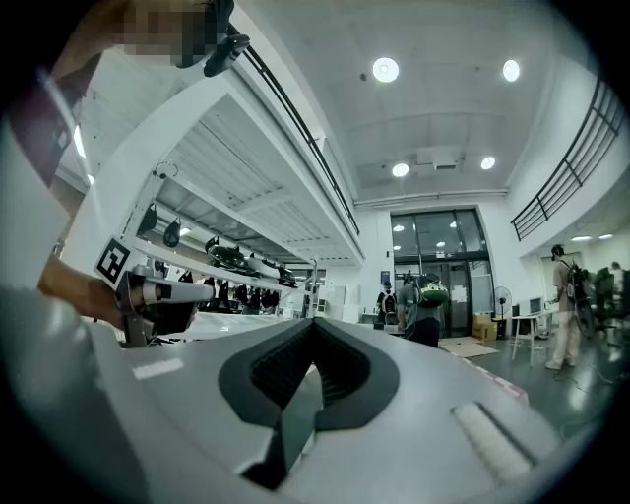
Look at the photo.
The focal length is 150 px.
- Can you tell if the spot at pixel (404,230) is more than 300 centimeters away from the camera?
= yes
